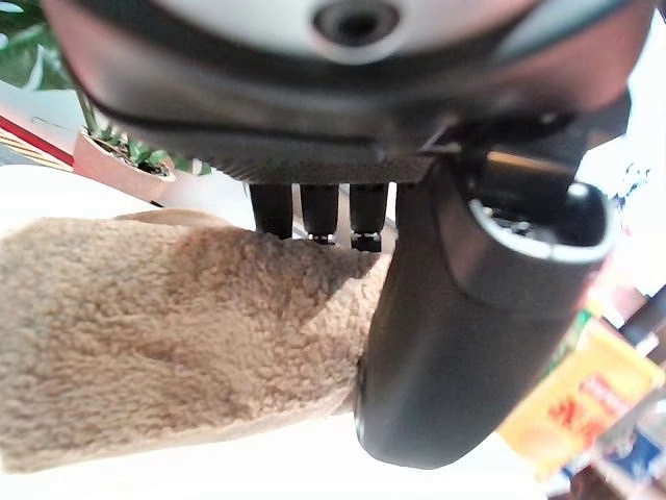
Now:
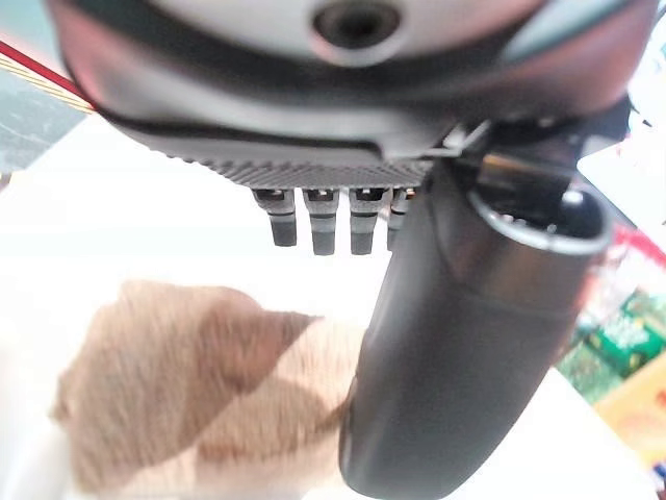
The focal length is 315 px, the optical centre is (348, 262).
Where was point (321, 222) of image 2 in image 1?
moved
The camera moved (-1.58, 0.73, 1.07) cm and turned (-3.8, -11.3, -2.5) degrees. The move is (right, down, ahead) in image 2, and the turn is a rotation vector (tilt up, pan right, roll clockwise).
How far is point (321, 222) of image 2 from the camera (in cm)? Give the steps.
Match in image 1: it moved, so can't triangulate
Depth by eye ~ 15.2 cm
